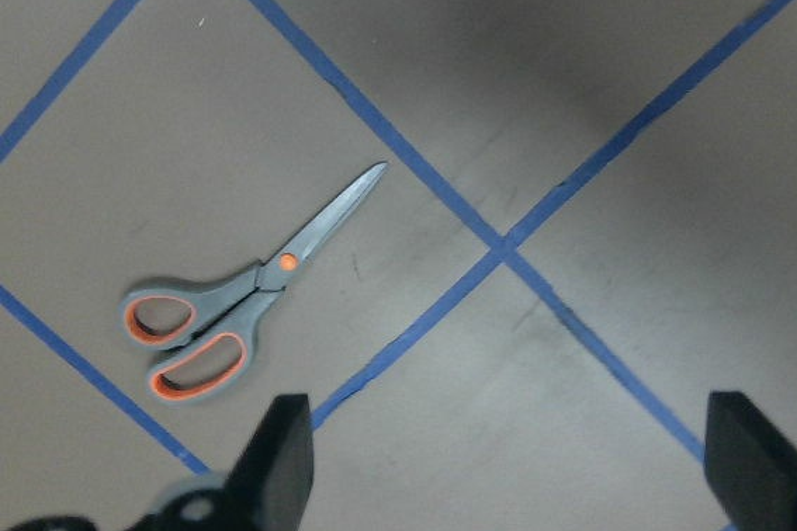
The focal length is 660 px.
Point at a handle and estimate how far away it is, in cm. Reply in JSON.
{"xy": [235, 328], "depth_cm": 38.8}
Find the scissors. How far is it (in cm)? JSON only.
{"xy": [207, 320], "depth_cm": 38.7}
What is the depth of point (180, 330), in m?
0.39
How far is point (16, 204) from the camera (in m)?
0.38
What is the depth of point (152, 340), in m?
0.39
